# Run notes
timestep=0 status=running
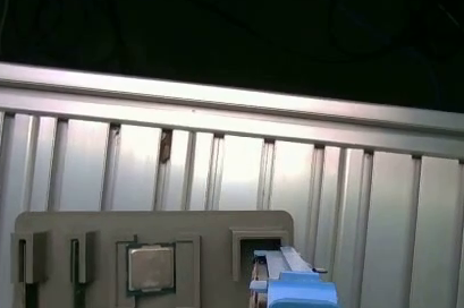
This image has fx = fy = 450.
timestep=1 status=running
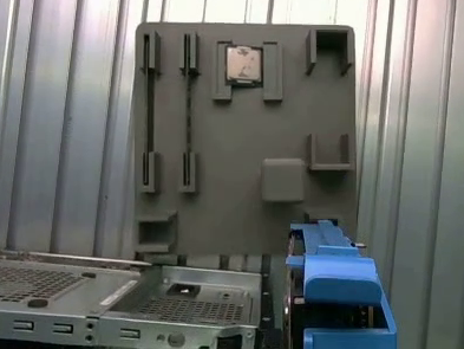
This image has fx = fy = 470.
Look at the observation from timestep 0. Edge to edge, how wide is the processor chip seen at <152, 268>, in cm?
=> That'd be about 3.2 centimetres.
